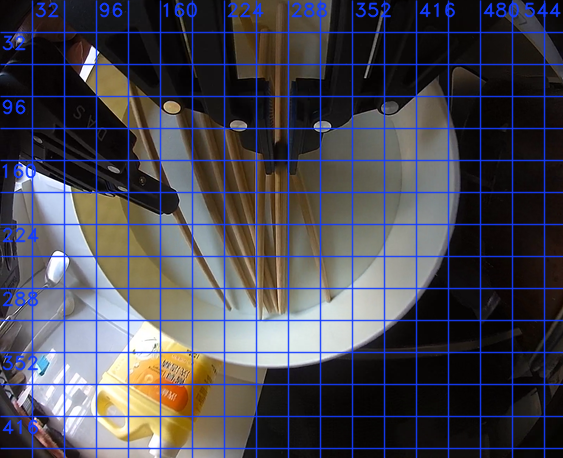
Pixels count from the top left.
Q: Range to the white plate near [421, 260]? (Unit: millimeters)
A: Approximately 106 millimetres.
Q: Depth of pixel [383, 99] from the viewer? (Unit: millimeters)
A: Approximately 60 millimetres.
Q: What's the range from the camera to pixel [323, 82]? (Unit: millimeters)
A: Approximately 63 millimetres.
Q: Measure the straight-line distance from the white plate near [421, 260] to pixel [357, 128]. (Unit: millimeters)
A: Approximately 92 millimetres.
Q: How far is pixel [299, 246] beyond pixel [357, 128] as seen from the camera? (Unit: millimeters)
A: Approximately 41 millimetres.
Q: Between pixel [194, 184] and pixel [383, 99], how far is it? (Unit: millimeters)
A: Approximately 147 millimetres.
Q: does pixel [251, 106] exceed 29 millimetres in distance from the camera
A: Yes.
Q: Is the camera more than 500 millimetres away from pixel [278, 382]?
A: No.
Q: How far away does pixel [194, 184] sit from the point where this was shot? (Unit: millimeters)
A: Approximately 162 millimetres.
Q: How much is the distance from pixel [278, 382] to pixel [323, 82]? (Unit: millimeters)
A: Approximately 283 millimetres.
